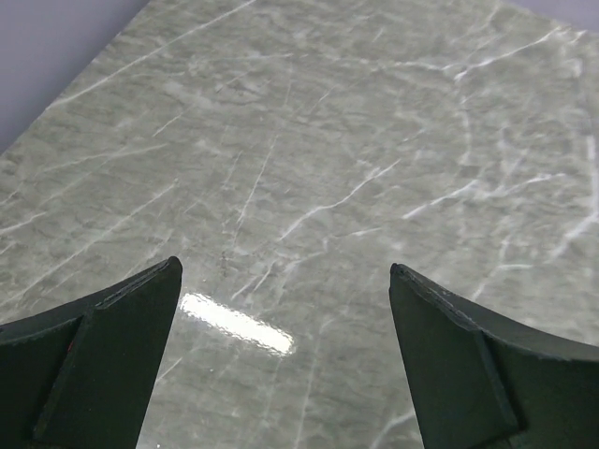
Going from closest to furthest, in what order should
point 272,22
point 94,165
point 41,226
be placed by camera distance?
point 41,226, point 94,165, point 272,22

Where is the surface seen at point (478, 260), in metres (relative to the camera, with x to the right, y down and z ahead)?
(0.143, 0.027, 0.288)

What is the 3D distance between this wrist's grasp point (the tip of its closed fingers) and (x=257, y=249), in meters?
0.125

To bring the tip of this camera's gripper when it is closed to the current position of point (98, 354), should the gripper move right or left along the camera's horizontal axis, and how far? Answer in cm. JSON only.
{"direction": "left", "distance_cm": 4.3}

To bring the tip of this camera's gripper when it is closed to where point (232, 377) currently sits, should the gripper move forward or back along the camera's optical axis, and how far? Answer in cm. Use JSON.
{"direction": "forward", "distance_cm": 8.5}

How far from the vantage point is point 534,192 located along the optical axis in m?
0.322

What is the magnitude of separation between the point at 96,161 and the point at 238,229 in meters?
0.127

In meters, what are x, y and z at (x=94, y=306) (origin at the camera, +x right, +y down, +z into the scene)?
(-0.053, 0.021, 0.094)

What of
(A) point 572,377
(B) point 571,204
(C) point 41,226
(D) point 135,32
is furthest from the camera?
(D) point 135,32

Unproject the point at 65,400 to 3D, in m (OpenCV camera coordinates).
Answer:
(-0.049, 0.037, 0.077)

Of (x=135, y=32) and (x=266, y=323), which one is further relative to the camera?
(x=135, y=32)

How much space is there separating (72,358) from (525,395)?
8.9 centimetres

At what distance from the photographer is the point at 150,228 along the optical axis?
27.0cm

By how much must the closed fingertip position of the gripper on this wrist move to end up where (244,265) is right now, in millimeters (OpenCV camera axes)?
(-33, 10, 117)

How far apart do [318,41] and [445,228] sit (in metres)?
0.228

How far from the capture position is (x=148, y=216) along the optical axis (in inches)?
10.78

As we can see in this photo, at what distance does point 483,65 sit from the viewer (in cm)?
38.3

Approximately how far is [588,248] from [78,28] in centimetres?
48.1

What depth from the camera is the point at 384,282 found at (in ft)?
0.892

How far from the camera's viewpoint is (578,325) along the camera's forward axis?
0.274 m

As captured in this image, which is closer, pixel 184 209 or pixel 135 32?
pixel 184 209

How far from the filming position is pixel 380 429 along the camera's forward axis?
0.231m

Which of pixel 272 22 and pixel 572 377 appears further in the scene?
pixel 272 22

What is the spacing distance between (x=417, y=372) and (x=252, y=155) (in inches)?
9.11

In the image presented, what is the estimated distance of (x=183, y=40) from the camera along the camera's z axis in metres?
0.353

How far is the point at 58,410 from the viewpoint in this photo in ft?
0.245

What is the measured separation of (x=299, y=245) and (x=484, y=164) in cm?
18.9
